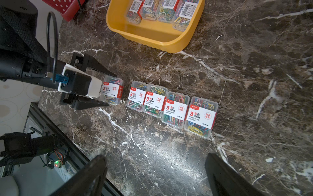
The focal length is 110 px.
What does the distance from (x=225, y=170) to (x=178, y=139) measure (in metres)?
0.19

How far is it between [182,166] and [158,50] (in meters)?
0.28

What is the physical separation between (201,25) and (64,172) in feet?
2.10

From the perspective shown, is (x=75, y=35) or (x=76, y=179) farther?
(x=75, y=35)

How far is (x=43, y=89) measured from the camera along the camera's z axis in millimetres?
545

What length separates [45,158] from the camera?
0.47 metres

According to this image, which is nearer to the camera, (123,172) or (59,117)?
(123,172)

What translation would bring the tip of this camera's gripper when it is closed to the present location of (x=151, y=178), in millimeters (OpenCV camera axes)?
(-12, 139, 181)

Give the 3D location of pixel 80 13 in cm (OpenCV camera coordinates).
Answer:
(-32.8, -33.6, 47.2)

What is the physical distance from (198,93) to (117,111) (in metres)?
0.24

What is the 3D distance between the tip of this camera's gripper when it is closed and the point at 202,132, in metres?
0.15

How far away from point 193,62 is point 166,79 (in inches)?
2.94

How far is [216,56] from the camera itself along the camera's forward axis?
0.24 m

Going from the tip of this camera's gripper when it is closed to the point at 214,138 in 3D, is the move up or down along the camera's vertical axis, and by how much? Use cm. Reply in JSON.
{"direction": "down", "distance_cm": 2.8}

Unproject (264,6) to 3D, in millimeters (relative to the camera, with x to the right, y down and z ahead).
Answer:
(213, -166, 214)

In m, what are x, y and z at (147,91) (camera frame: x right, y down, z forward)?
(-0.020, -0.014, 0.273)

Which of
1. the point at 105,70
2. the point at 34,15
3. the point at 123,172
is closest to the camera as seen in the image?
the point at 34,15

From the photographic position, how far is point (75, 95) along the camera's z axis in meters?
0.24

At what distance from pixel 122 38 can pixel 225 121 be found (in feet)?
1.20

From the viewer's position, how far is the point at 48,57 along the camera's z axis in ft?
0.66

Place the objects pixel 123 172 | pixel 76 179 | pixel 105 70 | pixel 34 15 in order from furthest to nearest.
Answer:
pixel 123 172, pixel 105 70, pixel 34 15, pixel 76 179

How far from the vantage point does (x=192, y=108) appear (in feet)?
0.74

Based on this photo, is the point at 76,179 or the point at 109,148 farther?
the point at 109,148

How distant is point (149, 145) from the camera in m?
0.29

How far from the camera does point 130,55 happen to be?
33.8 centimetres

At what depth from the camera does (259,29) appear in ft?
0.70

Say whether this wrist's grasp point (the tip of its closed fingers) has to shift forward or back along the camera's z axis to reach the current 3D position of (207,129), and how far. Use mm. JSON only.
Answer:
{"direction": "forward", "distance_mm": 116}
